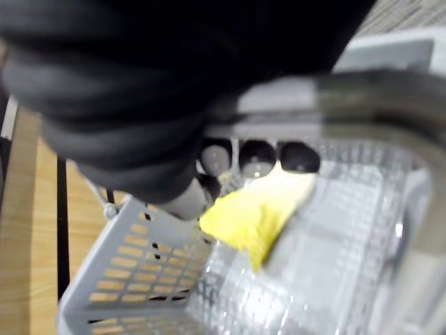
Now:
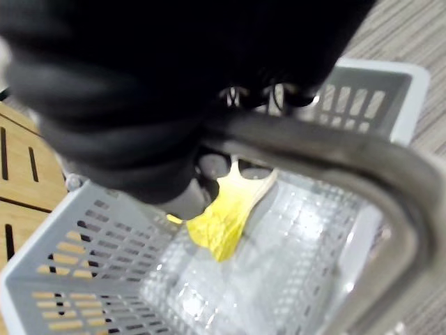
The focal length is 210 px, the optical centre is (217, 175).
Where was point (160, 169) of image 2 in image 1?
on the gripper
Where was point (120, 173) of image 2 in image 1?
on the gripper
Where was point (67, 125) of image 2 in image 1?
on the gripper
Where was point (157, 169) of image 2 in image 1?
on the gripper
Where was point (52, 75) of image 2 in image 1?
on the gripper
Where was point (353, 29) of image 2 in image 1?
on the gripper
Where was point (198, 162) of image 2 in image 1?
on the gripper
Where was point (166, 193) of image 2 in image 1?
on the gripper
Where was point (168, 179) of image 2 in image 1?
on the gripper
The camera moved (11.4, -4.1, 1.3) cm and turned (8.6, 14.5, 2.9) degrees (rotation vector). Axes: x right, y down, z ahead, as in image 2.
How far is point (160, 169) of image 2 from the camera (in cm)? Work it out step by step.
In image 1: it moves with the camera, so can't triangulate
Depth by eye ≈ 6.7 cm
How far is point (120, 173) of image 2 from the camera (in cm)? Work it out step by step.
In image 1: it moves with the camera, so can't triangulate
Depth by eye ≈ 6.5 cm
